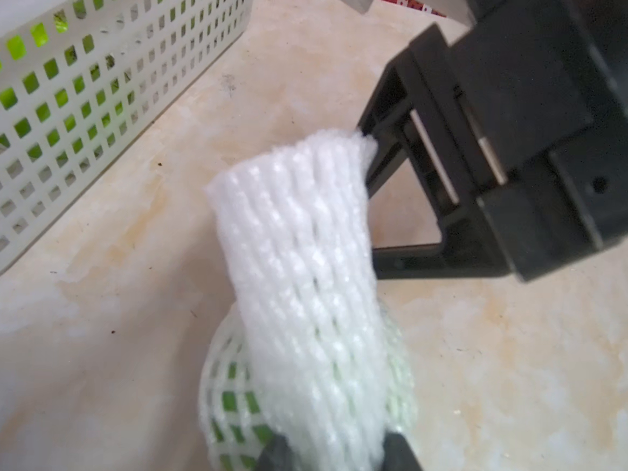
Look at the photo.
### In this image, which is closer: the point at (71, 179) or the point at (520, 361)?
the point at (520, 361)

### What's the distance between the point at (585, 469) and the point at (520, 361), in millimeters?
45 millimetres

### What is the depth value of the point at (585, 469), in millimeters?
142 millimetres

### So which is further, the point at (142, 271) or the point at (78, 421)?
the point at (142, 271)

### whats closer to the camera the point at (582, 31) or the point at (444, 251)
the point at (582, 31)

